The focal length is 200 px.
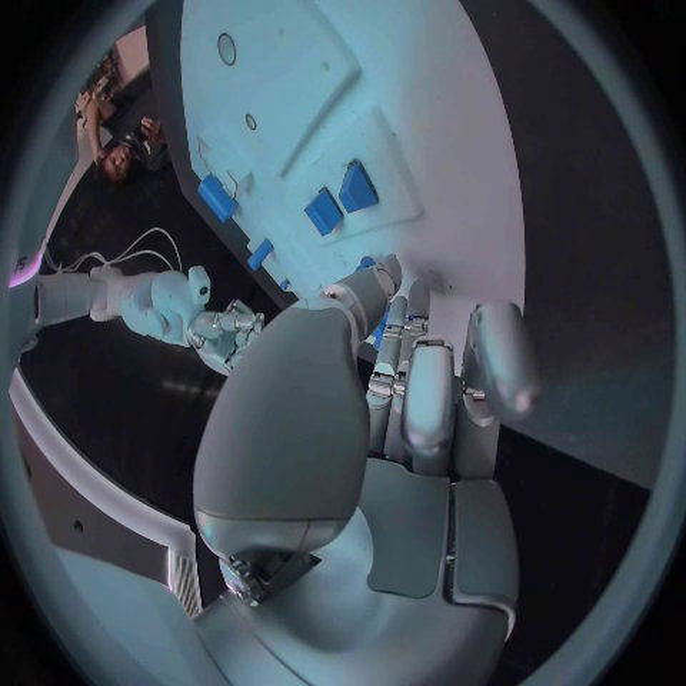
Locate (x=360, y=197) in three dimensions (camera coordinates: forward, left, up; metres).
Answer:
(0.094, -0.008, 0.064)

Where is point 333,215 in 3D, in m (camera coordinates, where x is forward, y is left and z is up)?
(0.124, 0.008, 0.072)

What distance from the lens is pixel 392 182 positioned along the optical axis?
8.9cm

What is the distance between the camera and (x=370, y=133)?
0.08 meters

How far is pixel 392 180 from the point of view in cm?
8.9

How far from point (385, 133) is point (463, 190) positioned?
1.74 inches

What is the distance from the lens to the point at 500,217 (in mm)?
66

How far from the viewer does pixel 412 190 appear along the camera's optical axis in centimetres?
8.8

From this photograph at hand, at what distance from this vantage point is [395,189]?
9.2 cm

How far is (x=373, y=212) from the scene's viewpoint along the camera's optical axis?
11.1cm

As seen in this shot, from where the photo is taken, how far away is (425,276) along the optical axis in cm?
13.1

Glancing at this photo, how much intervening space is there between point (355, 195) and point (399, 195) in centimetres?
2.5

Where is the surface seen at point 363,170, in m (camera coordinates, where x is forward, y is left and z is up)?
(0.092, -0.010, 0.078)

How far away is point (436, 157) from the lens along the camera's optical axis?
6.7 centimetres
